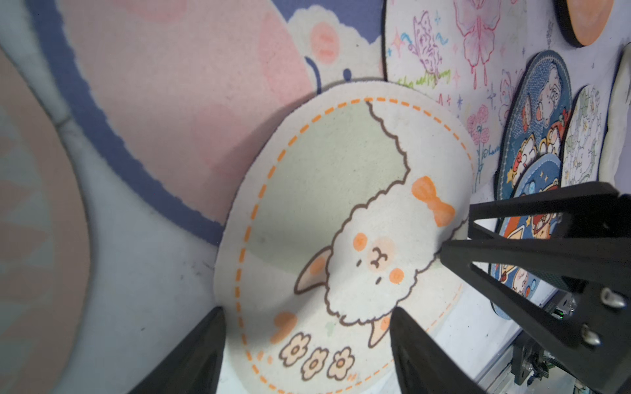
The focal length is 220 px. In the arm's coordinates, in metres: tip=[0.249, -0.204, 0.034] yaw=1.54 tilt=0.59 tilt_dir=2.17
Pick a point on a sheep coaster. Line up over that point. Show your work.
Sheep coaster: pixel (341, 205)
Spot straight below the gripper: (297, 301)
Gap right in the image ≈ 0.024 m
Gap up in the image ≈ 0.043 m
Image right, in the arm's axes = (cos(yaw), sin(yaw)) = (cos(1.54), sin(1.54)) = (0.031, 1.000)
Image up, in the arm's axes = (-sin(yaw), cos(yaw)) = (-1.000, 0.031)
Move = gap right × image right + gap up × image up = 0.024 × (0.031, 1.000) + 0.043 × (-1.000, 0.031) = (-0.042, 0.025) m
Target = tip + move = (0.249, -0.204) + (-0.042, 0.025) = (0.207, -0.179) m
Length of the move = √((-0.042)² + 0.025²) = 0.049 m
Already lined up (within 0.02 m)? 0.049 ≥ 0.02, so no
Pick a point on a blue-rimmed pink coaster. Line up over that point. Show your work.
Blue-rimmed pink coaster: pixel (170, 102)
Spot straight below the gripper: (297, 301)
Gap right in the image ≈ -0.046 m
Gap up in the image ≈ 0.082 m
Image right, in the arm's axes = (cos(yaw), sin(yaw)) = (cos(1.54), sin(1.54)) = (0.031, 1.000)
Image up, in the arm's axes = (-sin(yaw), cos(yaw)) = (-1.000, 0.031)
Move = gap right × image right + gap up × image up = -0.046 × (0.031, 1.000) + 0.082 × (-1.000, 0.031) = (-0.083, -0.043) m
Target = tip + move = (0.249, -0.204) + (-0.083, -0.043) = (0.166, -0.247) m
Length of the move = √((-0.083)² + (-0.043)²) = 0.093 m
Already lined up (within 0.02 m)? 0.093 ≥ 0.02, so no
